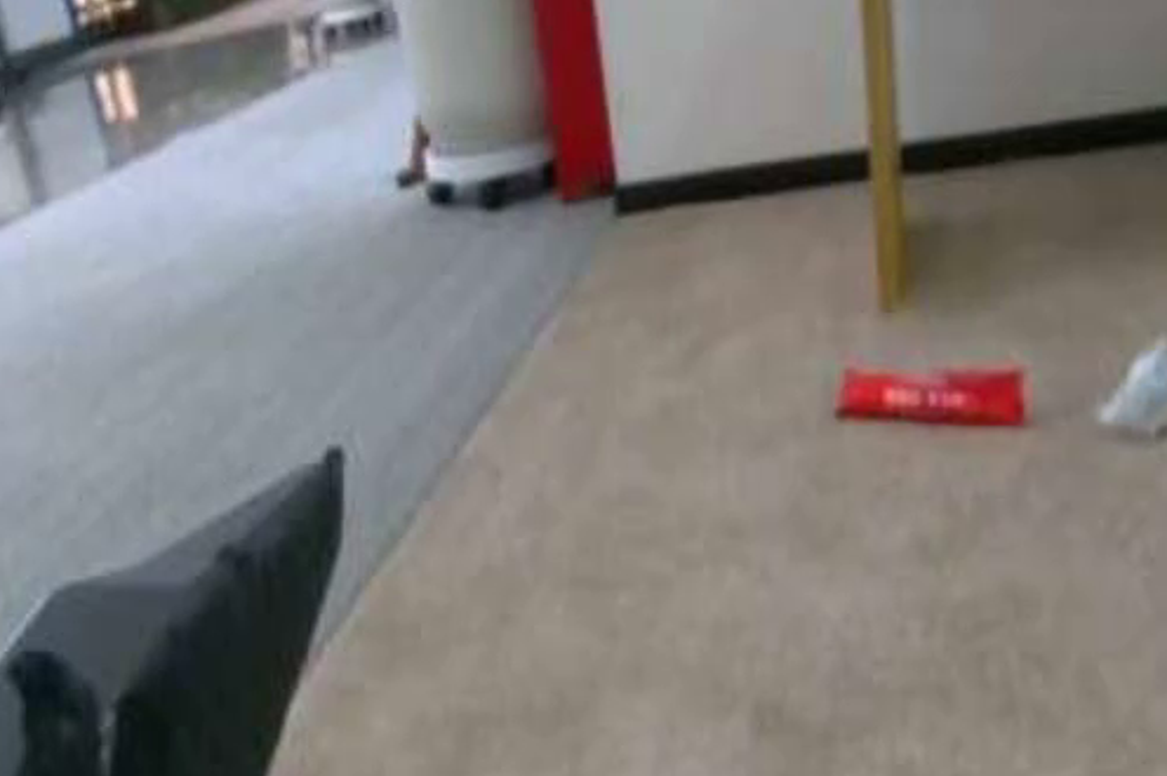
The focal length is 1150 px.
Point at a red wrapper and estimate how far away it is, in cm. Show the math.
Position in the image: (935, 398)
Edge pixels: (841, 398), (1024, 398)
Span in the image = 1024 - 841 = 183 px
Actual span ~ 21.0 cm
Depth = focal length * actual span / span in the image = 1150 * 21.0 / 183 = 132.0 cm
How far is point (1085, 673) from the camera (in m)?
0.934
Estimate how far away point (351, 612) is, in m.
1.222
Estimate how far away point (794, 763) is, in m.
0.907
